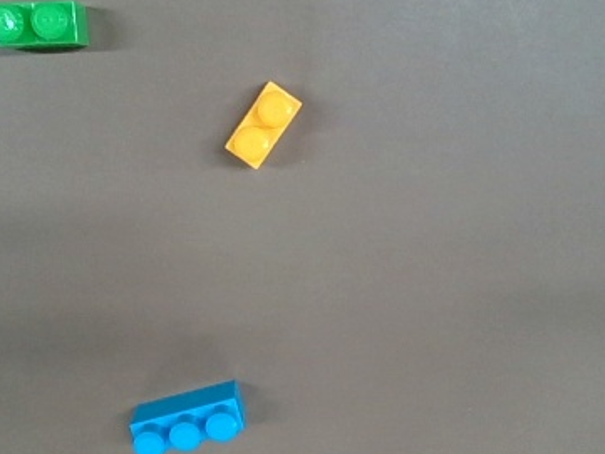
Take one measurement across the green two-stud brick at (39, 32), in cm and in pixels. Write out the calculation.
Actual span ≈ 3.2 cm
Opposite edges: (38, 3), (40, 48)
Apparent span = √((40 - 38)² + (48 - 3)²) = 45 px
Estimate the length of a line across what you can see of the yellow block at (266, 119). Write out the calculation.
Actual span ≈ 5.9 cm
Opposite edges: (241, 157), (285, 92)
Apparent span = √((285 - 241)² + (157 - 92)²) = 78 px
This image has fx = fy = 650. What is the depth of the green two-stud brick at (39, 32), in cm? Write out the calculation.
Distance from the camera = focal length · actual span / apparent span = 650 · 3.2 / 45 = 46.2 cm
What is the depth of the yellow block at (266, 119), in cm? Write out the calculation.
Distance from the camera = focal length · actual span / apparent span = 650 · 5.9 / 78 = 49.2 cm
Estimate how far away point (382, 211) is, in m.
0.560
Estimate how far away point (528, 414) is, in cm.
60.6
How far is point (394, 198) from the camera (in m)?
0.557
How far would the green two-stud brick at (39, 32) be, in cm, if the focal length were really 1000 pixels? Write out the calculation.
Distance from the camera = focal length · actual span / apparent span = 1000 · 3.2 / 45 = 71.1 cm
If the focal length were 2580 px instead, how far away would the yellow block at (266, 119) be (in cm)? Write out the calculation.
Distance from the camera = focal length · actual span / apparent span = 2580 · 5.9 / 78 = 195.2 cm
